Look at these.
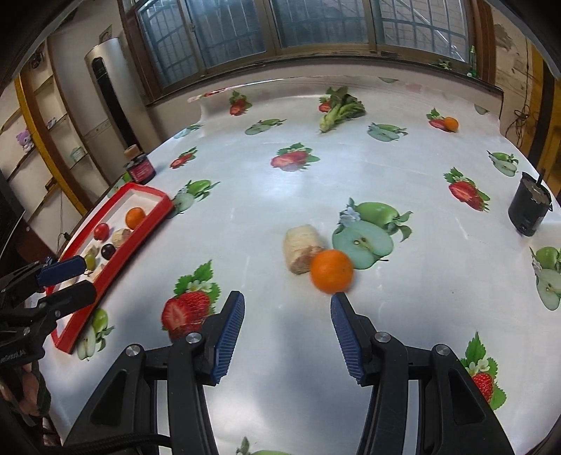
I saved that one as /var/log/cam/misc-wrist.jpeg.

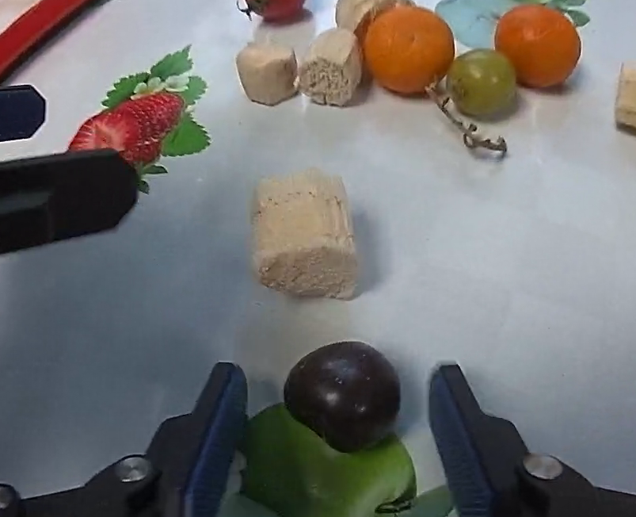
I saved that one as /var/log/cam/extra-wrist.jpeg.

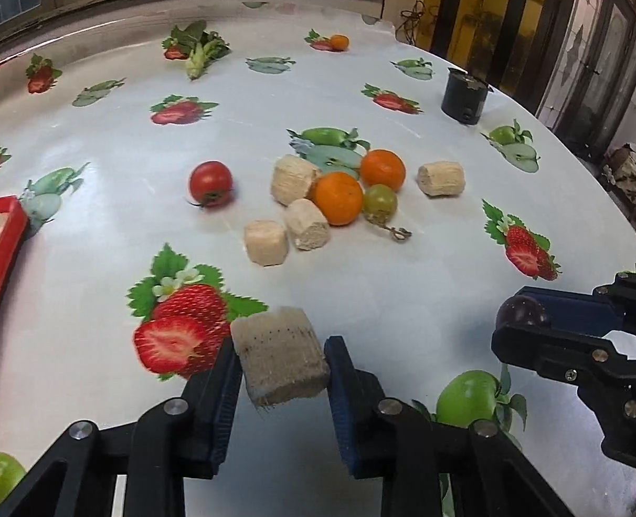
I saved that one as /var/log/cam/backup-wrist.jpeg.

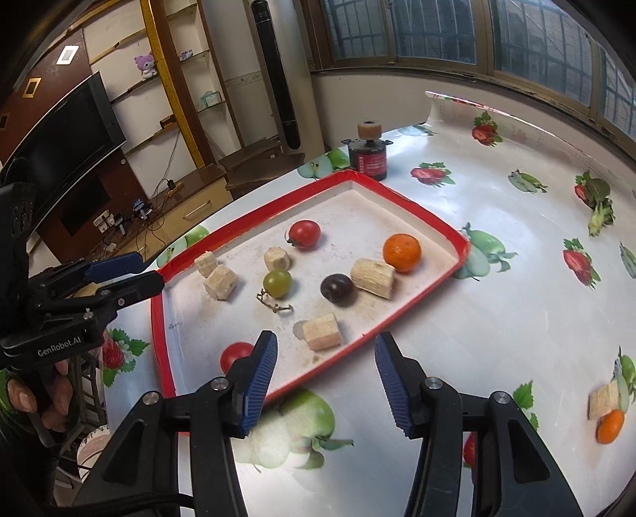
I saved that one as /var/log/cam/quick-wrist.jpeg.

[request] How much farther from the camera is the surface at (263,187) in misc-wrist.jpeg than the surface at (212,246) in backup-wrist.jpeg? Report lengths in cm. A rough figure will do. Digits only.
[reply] 8
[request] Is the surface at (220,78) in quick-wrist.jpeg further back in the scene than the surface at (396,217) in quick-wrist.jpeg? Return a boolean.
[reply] true
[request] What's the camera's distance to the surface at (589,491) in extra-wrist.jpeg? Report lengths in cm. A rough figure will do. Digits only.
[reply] 7
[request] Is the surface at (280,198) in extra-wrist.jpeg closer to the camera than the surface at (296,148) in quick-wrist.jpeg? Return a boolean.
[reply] true
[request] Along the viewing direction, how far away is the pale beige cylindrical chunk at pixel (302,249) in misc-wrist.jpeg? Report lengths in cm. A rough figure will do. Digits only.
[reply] 17
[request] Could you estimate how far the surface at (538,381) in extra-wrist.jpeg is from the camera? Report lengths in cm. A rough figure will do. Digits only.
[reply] 12
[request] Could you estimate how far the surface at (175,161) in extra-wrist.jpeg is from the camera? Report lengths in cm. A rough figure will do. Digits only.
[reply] 18
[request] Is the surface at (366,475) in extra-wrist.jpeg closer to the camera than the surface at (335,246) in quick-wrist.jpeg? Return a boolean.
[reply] true
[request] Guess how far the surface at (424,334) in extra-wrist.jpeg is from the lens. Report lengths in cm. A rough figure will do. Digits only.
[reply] 13
